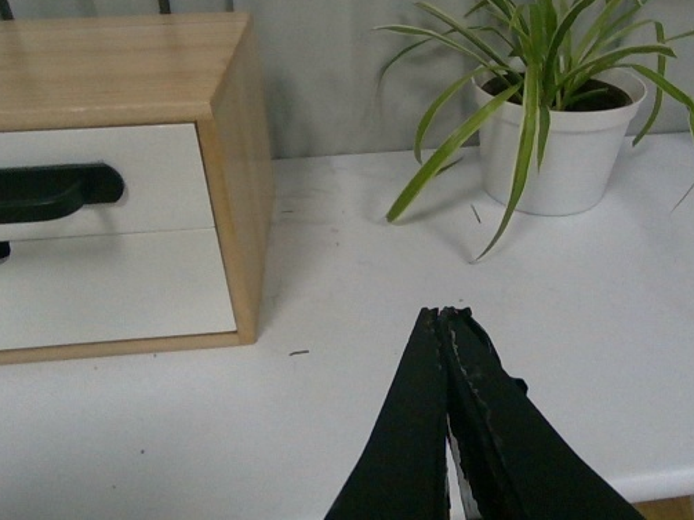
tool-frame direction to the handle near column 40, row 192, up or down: Down.
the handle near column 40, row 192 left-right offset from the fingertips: 20.6 centimetres to the left.
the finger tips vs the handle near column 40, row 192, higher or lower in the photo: Lower.
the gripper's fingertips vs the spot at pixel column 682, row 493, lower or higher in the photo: Higher.
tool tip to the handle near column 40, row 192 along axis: 20.7 centimetres.
